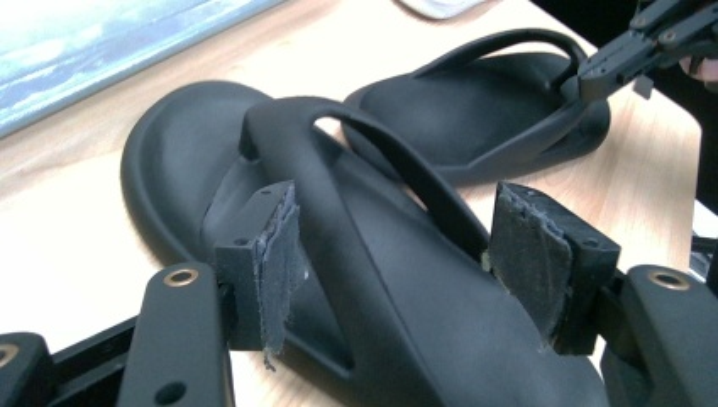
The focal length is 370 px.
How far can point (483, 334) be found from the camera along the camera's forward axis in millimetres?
177

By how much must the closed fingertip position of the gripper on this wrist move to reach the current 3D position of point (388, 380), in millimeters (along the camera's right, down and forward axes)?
(1, 62, 28)

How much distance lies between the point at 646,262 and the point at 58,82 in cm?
41.1

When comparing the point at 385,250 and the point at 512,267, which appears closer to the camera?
the point at 512,267

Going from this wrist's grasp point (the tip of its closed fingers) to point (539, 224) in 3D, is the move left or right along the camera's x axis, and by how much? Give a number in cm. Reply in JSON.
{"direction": "right", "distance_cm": 3.2}

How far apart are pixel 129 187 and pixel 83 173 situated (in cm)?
3.6

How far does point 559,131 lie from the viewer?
0.841ft

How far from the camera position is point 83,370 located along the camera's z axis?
6.0cm

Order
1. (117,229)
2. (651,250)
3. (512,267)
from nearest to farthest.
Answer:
(512,267) < (117,229) < (651,250)

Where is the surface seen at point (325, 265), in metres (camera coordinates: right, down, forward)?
(-0.012, 0.025, 0.146)

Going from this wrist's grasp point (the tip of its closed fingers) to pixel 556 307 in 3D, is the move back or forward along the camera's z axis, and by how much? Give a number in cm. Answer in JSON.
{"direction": "back", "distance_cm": 3.3}

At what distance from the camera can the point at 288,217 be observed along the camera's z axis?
0.305 ft

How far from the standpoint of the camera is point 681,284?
0.065 m

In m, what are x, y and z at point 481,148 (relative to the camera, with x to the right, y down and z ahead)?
(0.090, -0.039, 0.264)

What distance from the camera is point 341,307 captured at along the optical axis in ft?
0.475

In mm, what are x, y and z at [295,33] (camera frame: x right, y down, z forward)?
(-49, -136, 292)

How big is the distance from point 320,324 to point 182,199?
0.088 meters

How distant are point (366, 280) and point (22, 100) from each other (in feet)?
0.661

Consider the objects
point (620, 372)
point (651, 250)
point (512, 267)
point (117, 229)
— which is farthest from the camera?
point (651, 250)

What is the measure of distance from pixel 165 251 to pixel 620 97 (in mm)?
470

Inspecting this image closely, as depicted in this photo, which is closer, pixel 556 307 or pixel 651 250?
pixel 556 307

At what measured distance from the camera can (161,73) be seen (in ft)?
0.761

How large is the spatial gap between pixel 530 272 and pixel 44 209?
20.5 cm

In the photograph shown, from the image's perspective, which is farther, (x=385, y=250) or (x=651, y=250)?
(x=651, y=250)

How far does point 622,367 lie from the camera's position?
0.065 meters

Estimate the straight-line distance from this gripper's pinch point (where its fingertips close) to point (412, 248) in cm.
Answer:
8.1

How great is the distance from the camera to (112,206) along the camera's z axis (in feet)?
0.590
